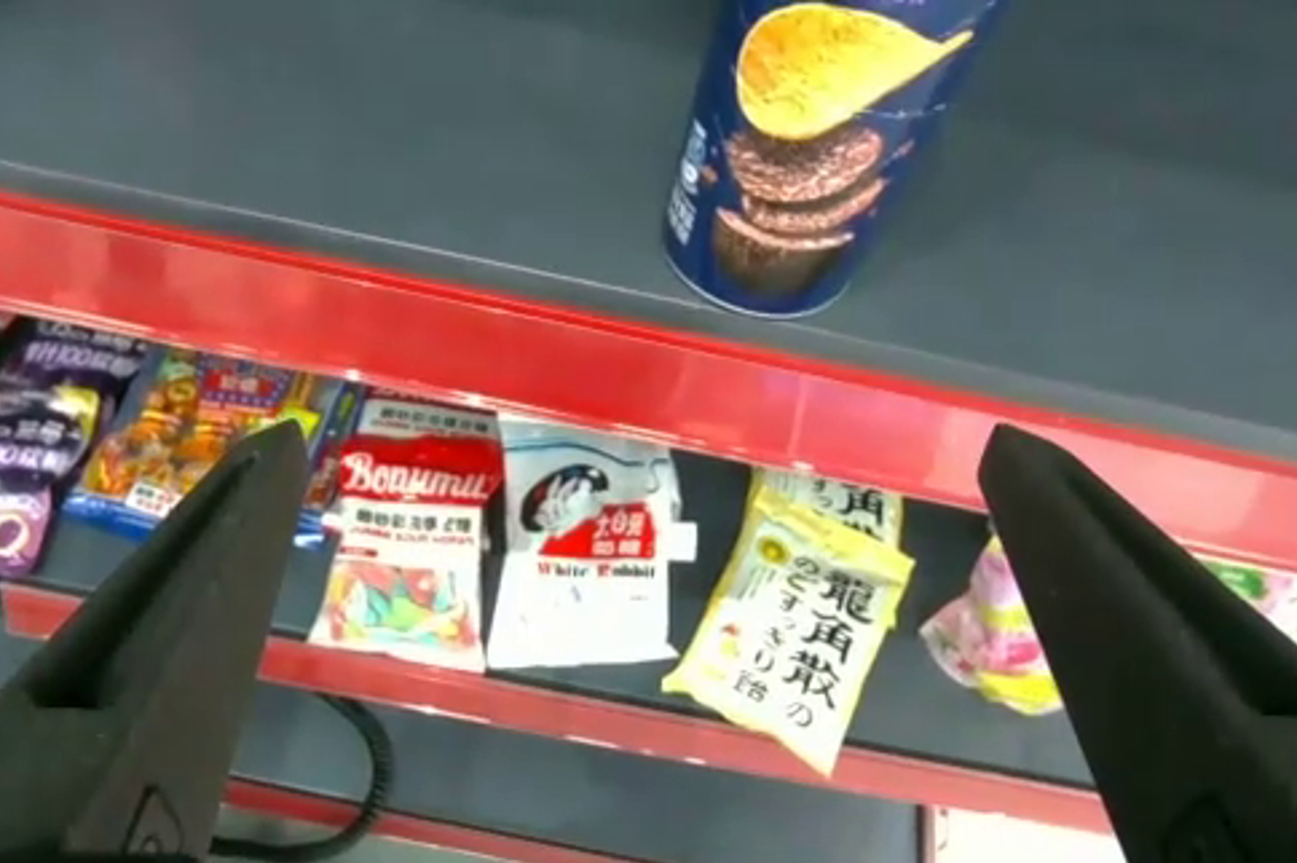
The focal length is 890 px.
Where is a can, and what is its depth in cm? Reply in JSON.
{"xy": [829, 76], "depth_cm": 20.8}
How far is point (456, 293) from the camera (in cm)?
27.8
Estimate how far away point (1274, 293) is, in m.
0.32
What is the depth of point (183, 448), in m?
0.67
